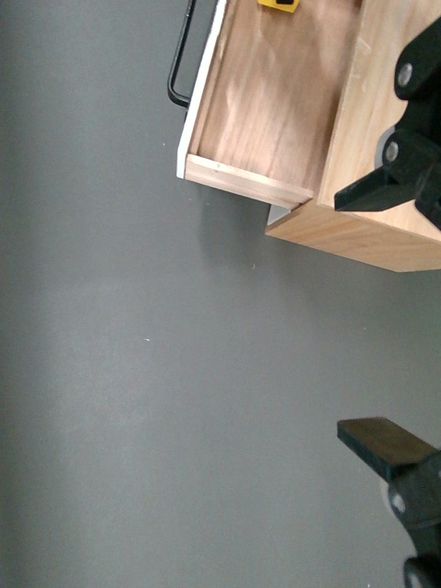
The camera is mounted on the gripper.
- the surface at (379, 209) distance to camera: 14.8 cm
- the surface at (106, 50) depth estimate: 53.9 cm
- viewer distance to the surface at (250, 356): 58.6 cm
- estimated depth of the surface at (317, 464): 61.0 cm
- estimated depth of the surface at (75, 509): 53.4 cm
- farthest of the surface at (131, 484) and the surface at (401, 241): the surface at (131, 484)
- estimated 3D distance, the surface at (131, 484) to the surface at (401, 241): 52.5 cm
